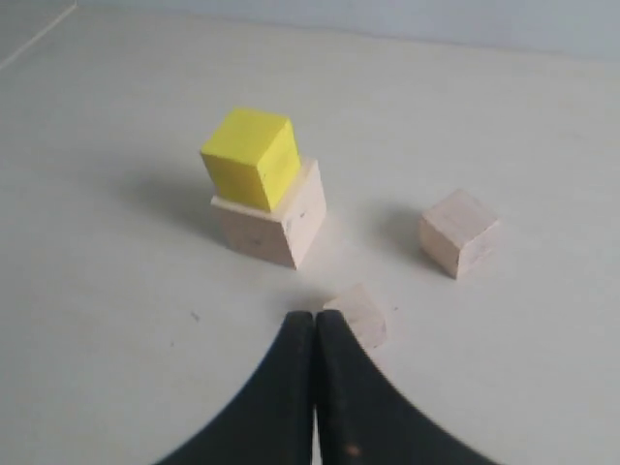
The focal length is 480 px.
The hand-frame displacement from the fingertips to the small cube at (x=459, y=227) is 13.6 centimetres to the right, 8.6 centimetres down and 29.3 centimetres forward.
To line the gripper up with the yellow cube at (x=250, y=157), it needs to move 4.7 centimetres to the left.
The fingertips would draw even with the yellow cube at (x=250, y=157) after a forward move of 29.0 centimetres.
